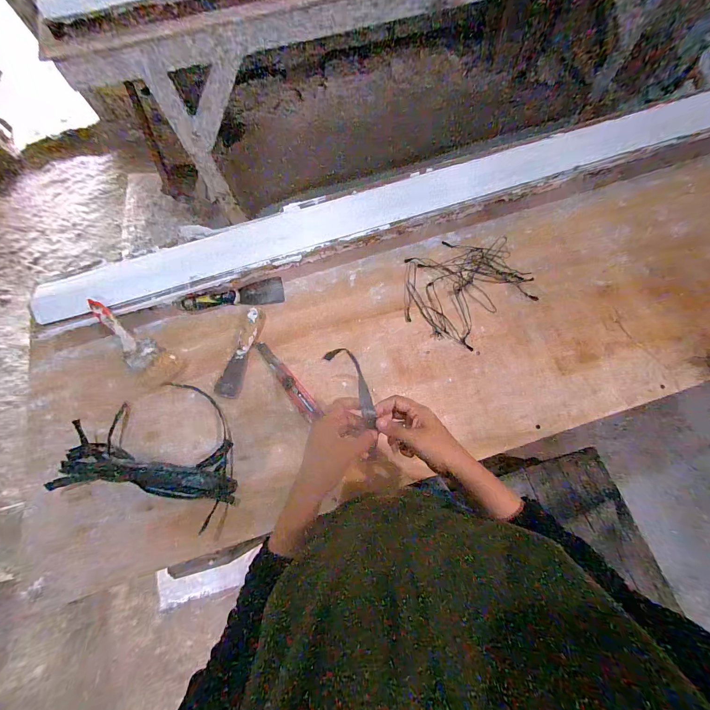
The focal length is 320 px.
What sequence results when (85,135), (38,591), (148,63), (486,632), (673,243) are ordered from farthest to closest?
(85,135)
(148,63)
(673,243)
(38,591)
(486,632)

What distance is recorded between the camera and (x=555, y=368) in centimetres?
57.3

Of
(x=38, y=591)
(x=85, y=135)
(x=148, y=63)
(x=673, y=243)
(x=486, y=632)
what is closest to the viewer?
(x=486, y=632)

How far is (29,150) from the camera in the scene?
6.137 feet

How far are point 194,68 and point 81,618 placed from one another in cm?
192.0

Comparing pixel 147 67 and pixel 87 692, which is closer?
pixel 147 67

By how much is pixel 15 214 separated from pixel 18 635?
6.469 ft

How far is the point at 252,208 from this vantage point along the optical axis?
1.546 metres

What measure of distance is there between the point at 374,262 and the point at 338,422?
0.383 metres

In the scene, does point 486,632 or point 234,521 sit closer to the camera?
point 486,632

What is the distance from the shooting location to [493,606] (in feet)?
1.015

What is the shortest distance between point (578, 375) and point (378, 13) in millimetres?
1285

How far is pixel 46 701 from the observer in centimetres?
109.2

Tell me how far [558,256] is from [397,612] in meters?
0.680

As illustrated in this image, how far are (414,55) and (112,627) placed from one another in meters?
2.362

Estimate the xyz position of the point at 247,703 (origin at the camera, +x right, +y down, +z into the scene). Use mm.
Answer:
(-90, 293, 265)

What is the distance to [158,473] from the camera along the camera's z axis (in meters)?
0.523

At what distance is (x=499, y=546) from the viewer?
33.4cm

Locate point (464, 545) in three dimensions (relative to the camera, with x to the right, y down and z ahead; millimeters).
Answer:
(119, 208, 345)

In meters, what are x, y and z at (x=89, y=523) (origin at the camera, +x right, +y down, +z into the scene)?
(-0.419, 0.268, 0.509)

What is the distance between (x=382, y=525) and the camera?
1.212 feet

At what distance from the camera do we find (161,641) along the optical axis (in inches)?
43.76

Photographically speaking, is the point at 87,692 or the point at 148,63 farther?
the point at 87,692
